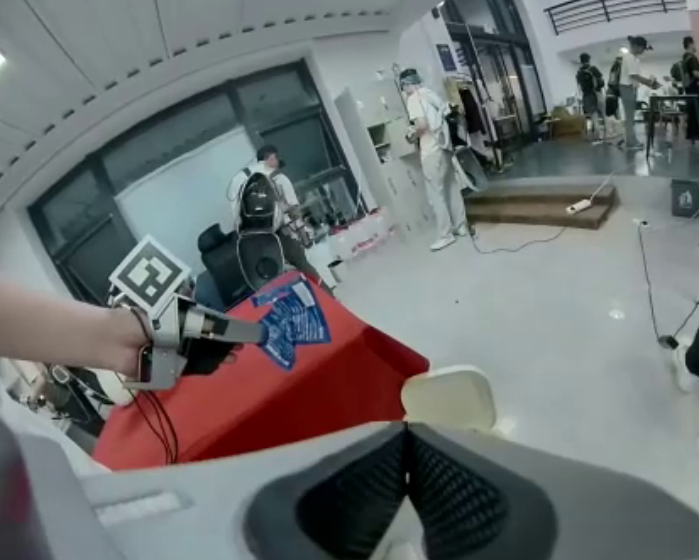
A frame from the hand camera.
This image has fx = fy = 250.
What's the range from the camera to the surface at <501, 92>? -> Close to 3.93 metres.
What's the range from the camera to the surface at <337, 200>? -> Close to 3.36 metres.
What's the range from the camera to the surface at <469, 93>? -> Close to 3.01 metres.
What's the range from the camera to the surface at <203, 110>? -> Close to 2.60 metres.
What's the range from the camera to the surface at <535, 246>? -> Close to 1.69 metres.
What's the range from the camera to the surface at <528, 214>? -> Close to 2.01 metres.
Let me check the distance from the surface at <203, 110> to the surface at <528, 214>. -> It comes to 3.63 metres.
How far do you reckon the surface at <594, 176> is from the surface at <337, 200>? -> Straight line: 2.99 metres.
